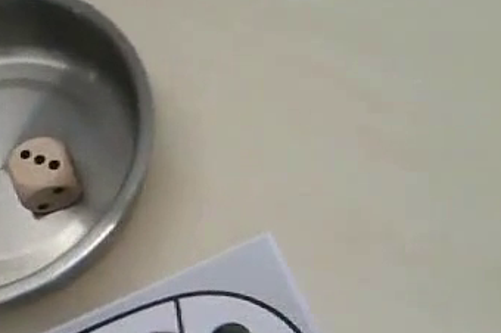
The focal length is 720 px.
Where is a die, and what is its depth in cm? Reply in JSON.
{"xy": [40, 165], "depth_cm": 35.3}
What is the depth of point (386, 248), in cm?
34.8
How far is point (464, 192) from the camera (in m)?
0.354
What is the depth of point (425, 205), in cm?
35.4
